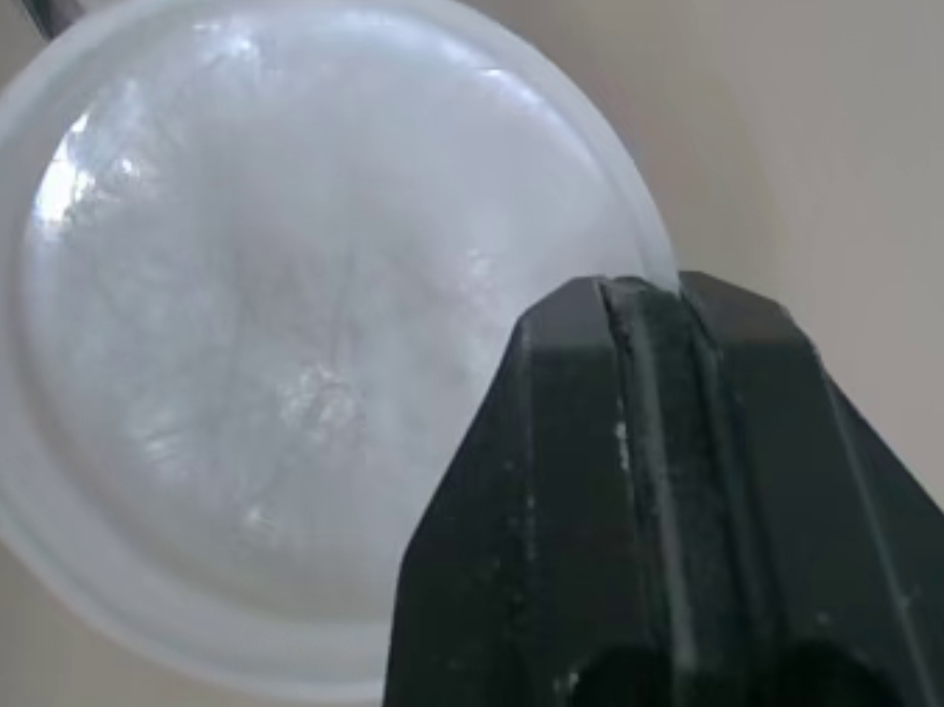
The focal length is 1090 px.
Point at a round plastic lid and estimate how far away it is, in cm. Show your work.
Pixel: (255, 224)
Endpoints: (50, 586), (467, 8)
Size in the image = sqrt((467 - 50)**2 + (586 - 8)**2) = 713 px
Actual size ~ 7.4 cm
Depth = focal length * actual size / size in the image = 1090 * 7.4 / 713 = 11.3 cm
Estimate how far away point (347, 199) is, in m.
0.117
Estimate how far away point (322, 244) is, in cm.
11.7
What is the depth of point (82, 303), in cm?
11.4
